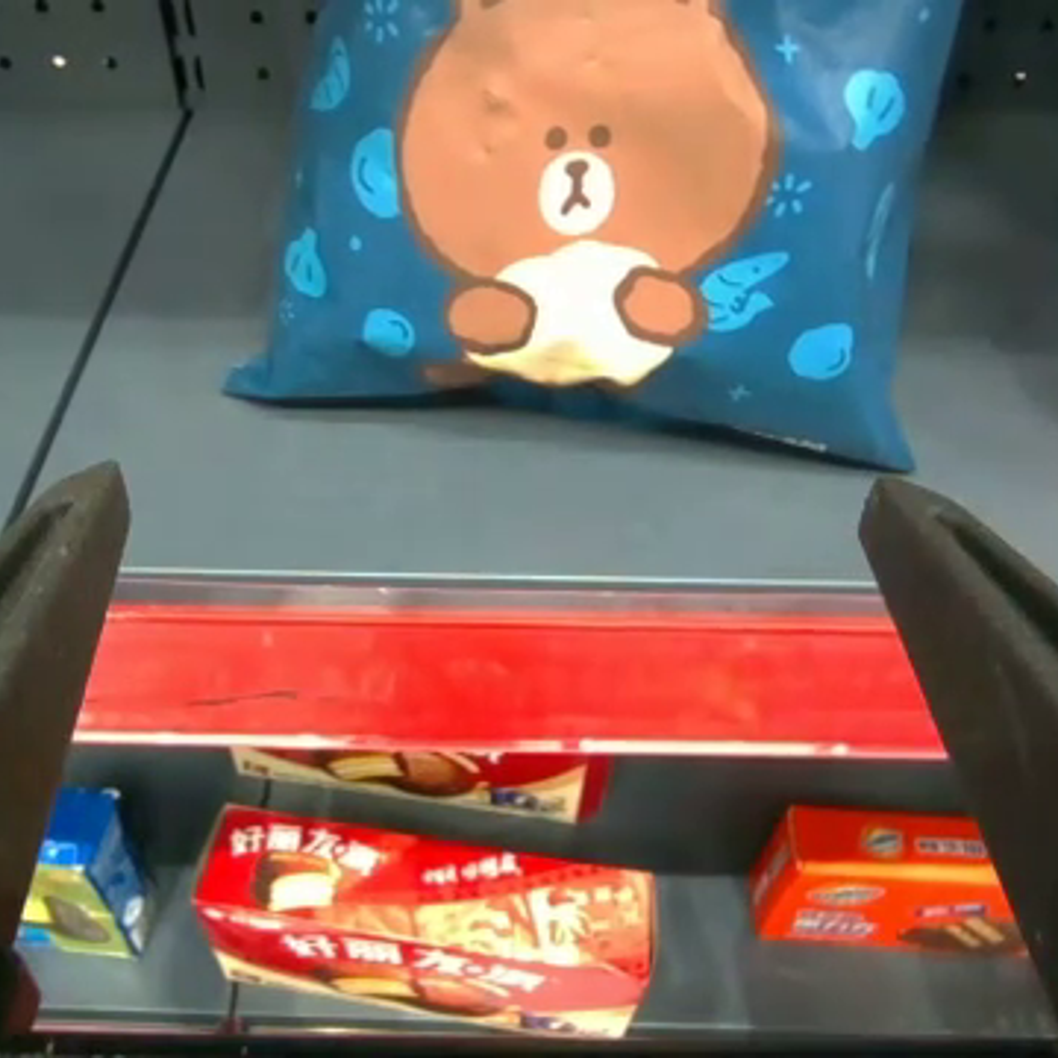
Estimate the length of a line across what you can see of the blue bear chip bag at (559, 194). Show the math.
Real span: about 16.0 cm
Opposite edges: (298, 166), (909, 233)
Apparent span = sqrt((909 - 298)^2 + (233 - 166)^2) = 615 px
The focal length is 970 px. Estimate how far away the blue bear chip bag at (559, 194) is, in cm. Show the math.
Depth = focal length * real span / apparent span = 970 * 16.0 / 615 = 25.2 cm
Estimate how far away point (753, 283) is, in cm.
24.4
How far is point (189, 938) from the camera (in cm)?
62.5
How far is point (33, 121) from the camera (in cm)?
44.9
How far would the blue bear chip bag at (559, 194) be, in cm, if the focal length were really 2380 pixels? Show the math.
Depth = focal length * real span / apparent span = 2380 * 16.0 / 615 = 61.9 cm
